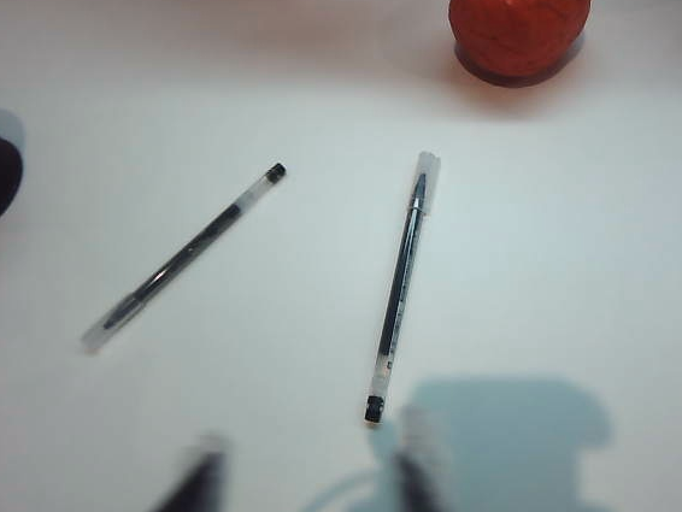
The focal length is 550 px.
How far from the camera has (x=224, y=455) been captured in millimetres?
272

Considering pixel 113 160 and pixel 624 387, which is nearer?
pixel 624 387

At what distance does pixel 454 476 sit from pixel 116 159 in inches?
11.32

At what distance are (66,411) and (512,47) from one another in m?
0.308

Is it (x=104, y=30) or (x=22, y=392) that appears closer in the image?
(x=22, y=392)

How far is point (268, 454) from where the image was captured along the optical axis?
268 millimetres

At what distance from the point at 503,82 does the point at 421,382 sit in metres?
0.185

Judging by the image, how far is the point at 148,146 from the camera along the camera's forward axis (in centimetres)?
37.0

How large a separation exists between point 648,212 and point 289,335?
0.194 m

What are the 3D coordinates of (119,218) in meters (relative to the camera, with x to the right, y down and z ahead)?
(-0.138, -0.023, 0.350)

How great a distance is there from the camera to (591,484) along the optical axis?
0.230 metres

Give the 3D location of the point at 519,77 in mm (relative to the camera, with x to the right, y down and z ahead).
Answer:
(107, -107, 324)

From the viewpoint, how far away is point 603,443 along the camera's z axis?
23.5 centimetres

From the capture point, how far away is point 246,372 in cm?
28.8

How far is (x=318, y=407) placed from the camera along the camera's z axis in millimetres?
271

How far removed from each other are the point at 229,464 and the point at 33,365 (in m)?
0.137

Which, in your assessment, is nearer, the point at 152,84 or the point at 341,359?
the point at 341,359

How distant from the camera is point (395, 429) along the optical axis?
10.17 inches

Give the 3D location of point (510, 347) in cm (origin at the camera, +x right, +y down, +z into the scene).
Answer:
(8.1, 4.4, 26.1)

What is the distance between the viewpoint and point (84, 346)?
0.318 metres

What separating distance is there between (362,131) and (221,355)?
0.509ft

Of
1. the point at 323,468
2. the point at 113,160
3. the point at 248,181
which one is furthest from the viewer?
the point at 113,160

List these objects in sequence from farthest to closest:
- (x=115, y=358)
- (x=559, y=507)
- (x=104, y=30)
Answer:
1. (x=104, y=30)
2. (x=115, y=358)
3. (x=559, y=507)
